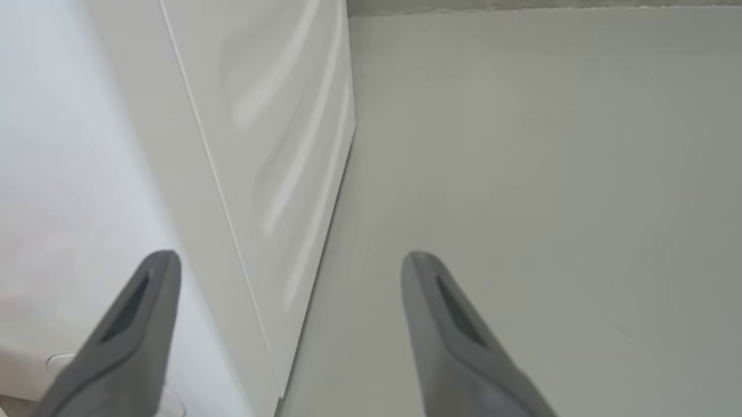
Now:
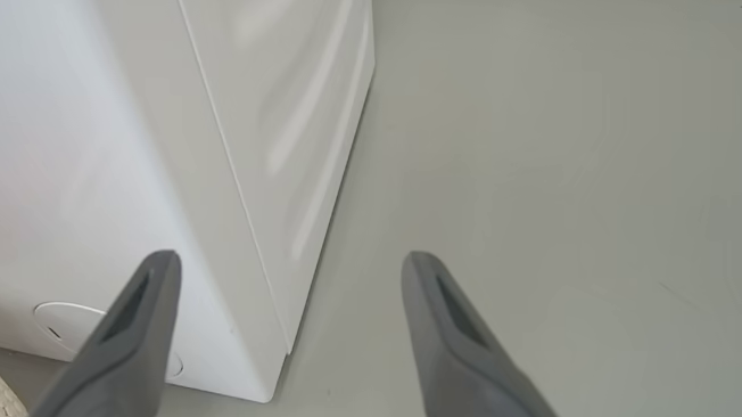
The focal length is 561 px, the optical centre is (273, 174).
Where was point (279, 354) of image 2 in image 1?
[273, 398]
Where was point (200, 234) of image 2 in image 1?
[205, 293]
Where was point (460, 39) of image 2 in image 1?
[434, 99]
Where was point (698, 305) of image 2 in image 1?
[650, 346]
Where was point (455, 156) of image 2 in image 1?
[431, 210]
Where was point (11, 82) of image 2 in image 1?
[53, 172]
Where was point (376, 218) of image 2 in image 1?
[359, 268]
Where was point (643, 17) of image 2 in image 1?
[599, 78]
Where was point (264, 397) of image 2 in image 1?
out of view
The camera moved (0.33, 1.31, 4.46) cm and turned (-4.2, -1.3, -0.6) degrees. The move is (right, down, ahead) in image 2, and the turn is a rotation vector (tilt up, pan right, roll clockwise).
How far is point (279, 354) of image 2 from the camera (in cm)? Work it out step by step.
Same point in image 1: (273, 398)
Lens distortion: small
With the camera's turn undone = (273, 398) rotated by (4.2, 1.3, 0.6) degrees = (283, 352)
Parallax in x = 283 − 279 = 4 px, too small to triangulate
Estimated depth ≈ 37.3 cm
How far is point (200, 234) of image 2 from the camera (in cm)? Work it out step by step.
Same point in image 1: (205, 293)
Lens distortion: small
With the camera's turn undone = (205, 293) rotated by (4.2, 1.3, 0.6) degrees = (218, 250)
Parallax in x = 218 − 200 = 18 px
Pixels from centre = 218 − 273 = -55 px
Depth = (focal length × move right − pixels from centre × move ahead) / parallax = (561 × 0.33 − (-55) × 4.46) / 18 = (185.13 − (-245.3)) / 18 = 430.43 / 18 = 23.9 cm
